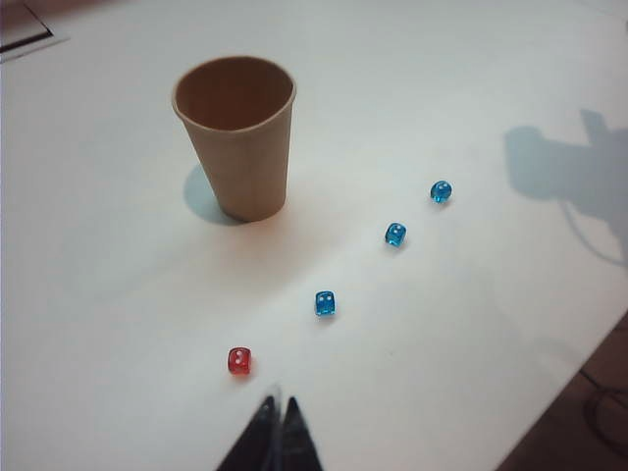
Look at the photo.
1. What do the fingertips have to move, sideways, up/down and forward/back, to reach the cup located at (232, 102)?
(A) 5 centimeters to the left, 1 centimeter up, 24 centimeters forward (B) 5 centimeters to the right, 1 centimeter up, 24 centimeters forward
A
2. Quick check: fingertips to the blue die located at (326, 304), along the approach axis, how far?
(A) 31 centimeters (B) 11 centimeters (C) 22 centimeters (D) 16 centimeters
D
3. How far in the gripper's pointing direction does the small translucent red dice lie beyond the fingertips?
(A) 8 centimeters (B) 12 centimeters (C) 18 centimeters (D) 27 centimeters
B
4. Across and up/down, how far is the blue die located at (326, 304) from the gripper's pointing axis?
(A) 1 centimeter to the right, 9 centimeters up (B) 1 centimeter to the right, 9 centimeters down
B
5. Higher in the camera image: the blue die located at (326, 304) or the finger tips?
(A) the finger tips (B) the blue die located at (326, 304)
B
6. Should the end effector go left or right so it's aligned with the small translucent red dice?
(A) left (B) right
A
